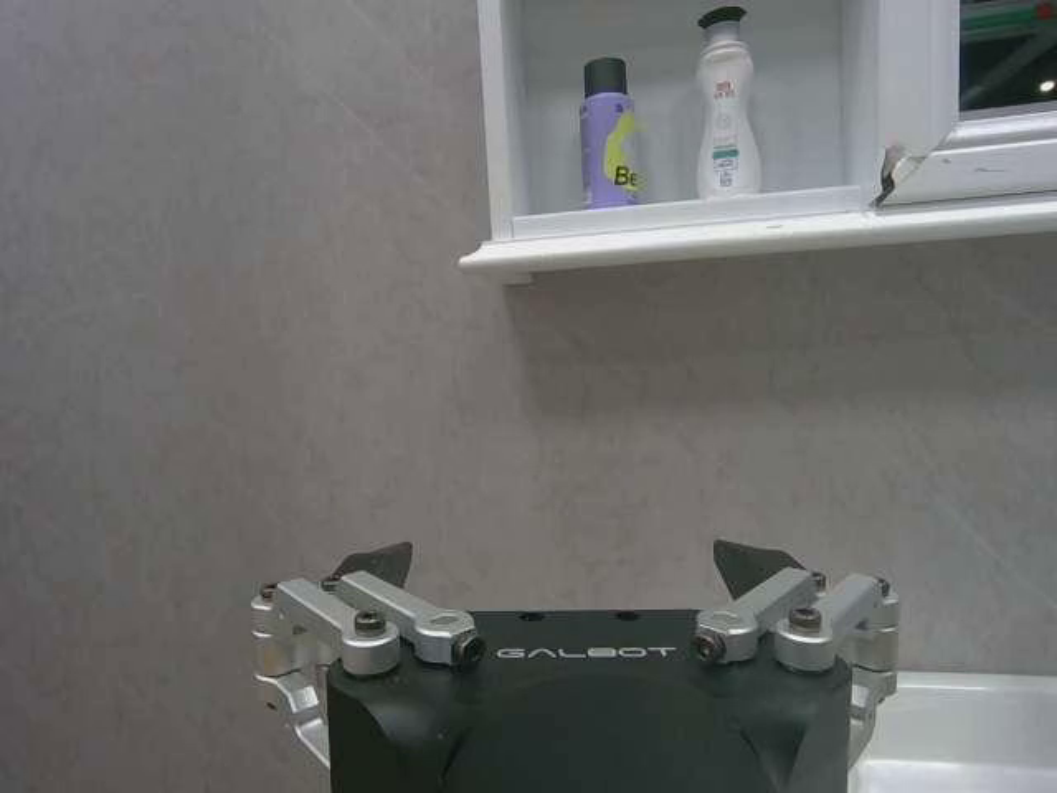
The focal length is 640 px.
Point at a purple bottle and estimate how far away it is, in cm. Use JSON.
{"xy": [606, 131], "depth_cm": 48.9}
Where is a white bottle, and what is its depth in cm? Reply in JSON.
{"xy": [729, 166], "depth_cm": 48.0}
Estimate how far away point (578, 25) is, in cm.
54.2
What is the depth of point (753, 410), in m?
0.554
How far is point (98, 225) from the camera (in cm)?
64.3
